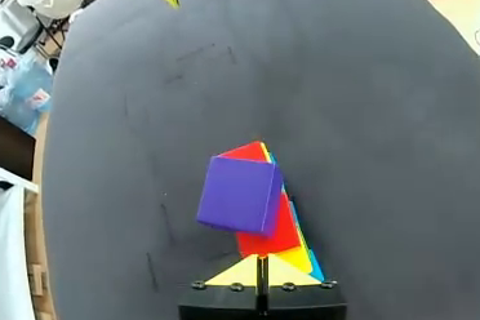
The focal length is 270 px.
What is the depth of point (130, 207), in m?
0.282
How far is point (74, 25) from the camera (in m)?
0.490
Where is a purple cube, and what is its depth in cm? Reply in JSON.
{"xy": [241, 187], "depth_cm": 11.4}
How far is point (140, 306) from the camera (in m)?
0.236
